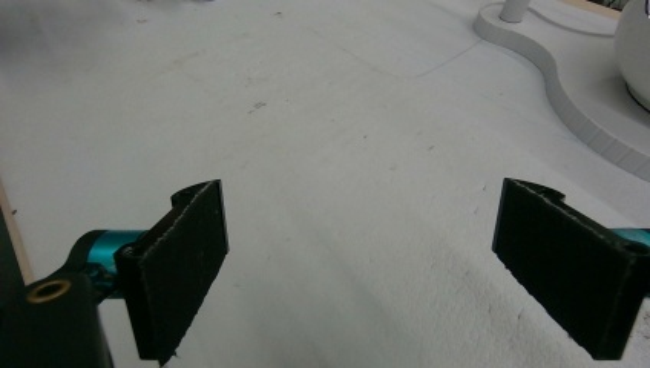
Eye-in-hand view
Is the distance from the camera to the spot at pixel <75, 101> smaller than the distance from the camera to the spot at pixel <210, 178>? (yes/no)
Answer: no
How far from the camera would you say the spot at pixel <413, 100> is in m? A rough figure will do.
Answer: around 0.25 metres
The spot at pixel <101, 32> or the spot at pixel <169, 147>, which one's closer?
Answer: the spot at pixel <169, 147>
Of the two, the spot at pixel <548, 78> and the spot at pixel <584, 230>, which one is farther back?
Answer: the spot at pixel <548, 78>
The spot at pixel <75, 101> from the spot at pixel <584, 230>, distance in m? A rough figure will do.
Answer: around 0.31 metres
